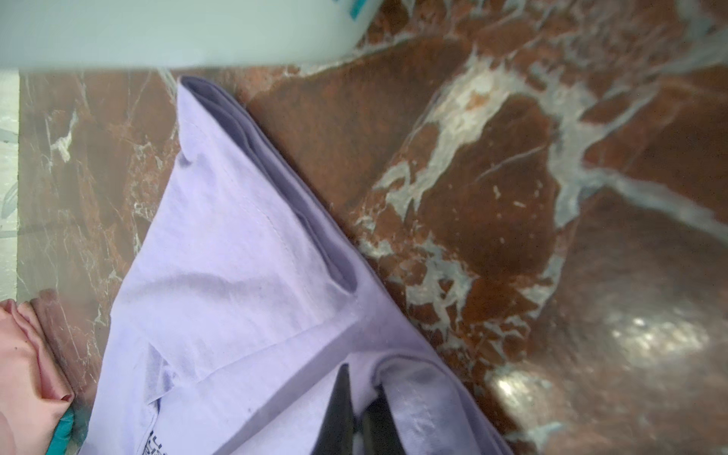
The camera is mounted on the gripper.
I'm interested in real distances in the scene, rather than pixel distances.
Operator: How far is point (x=586, y=357) located from point (x=426, y=242)? Round it. Spell it out.
Robot: five centimetres
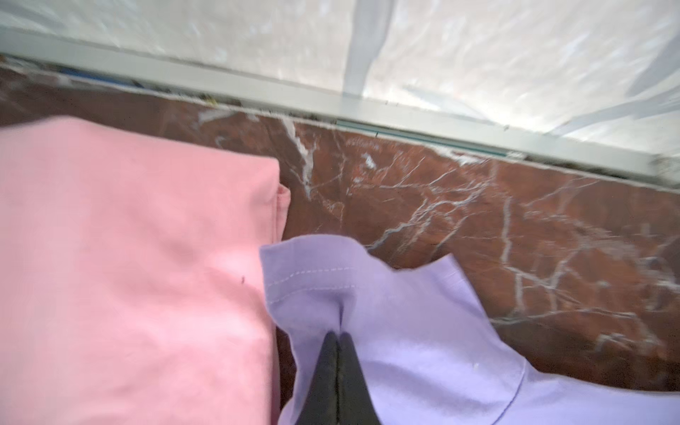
Operator: How far is point (x=92, y=302) located from point (x=164, y=132)? Round it. Spell it out.
Robot: thirteen centimetres
